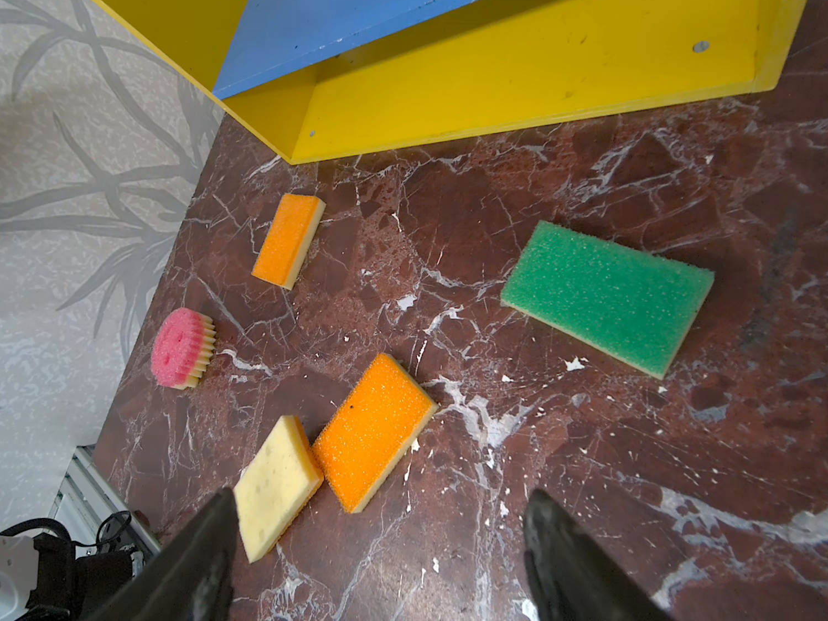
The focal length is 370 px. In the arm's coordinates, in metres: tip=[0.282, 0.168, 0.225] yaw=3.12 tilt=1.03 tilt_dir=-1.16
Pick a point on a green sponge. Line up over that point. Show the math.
Green sponge: pixel (623, 299)
Going straight down, the gripper lands at: (556, 488)
Gap right in the image ~ 0.067 m
Gap up in the image ~ 0.108 m
Image right, in the arm's axes = (cos(yaw), sin(yaw)) = (cos(3.12), sin(3.12)) = (-1.000, 0.022)
Image up, in the arm's axes = (-sin(yaw), cos(yaw)) = (-0.022, -1.000)
Move = gap right * image right + gap up * image up = 0.067 * (-1.000, 0.022) + 0.108 * (-0.022, -1.000) = (-0.069, -0.107) m
Goal = tip + move = (0.282, 0.168) + (-0.069, -0.107) = (0.213, 0.061) m
Length of the move = sqrt((-0.069)**2 + (-0.107)**2) = 0.127 m
Lined up already (within 0.02 m)? 0.127 >= 0.02, so no
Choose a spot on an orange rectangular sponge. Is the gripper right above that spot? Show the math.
Orange rectangular sponge: pixel (368, 435)
Going straight down, the gripper lands at: (556, 488)
Gap right in the image ~ -0.143 m
Gap up in the image ~ 0.036 m
Image right, in the arm's axes = (cos(yaw), sin(yaw)) = (cos(3.12), sin(3.12)) = (-1.000, 0.022)
Image up, in the arm's axes = (-sin(yaw), cos(yaw)) = (-0.022, -1.000)
Move = gap right * image right + gap up * image up = -0.143 * (-1.000, 0.022) + 0.036 * (-0.022, -1.000) = (0.142, -0.039) m
Goal = tip + move = (0.282, 0.168) + (0.142, -0.039) = (0.424, 0.129) m
Length of the move = sqrt(0.142**2 + (-0.039)**2) = 0.147 m
Lined up (within 0.02 m)? 0.147 >= 0.02, so no
